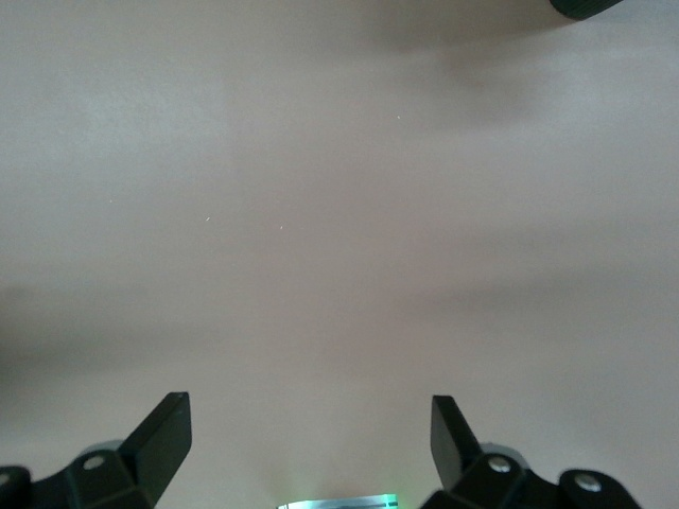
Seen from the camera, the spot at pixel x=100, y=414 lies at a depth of 61.7 centimeters.
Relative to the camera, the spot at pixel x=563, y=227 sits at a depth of 55.4 centimeters.
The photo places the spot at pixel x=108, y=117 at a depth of 51.9 centimeters.
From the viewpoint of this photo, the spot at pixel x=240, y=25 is 49.6 centimeters away.
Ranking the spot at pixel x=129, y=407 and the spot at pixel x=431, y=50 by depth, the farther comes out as the spot at pixel x=129, y=407.
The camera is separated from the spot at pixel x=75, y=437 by 62.6 centimeters.
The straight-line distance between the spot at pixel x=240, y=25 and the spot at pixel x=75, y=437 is 64.2 centimeters.
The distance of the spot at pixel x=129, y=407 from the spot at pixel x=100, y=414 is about 4.8 centimeters.
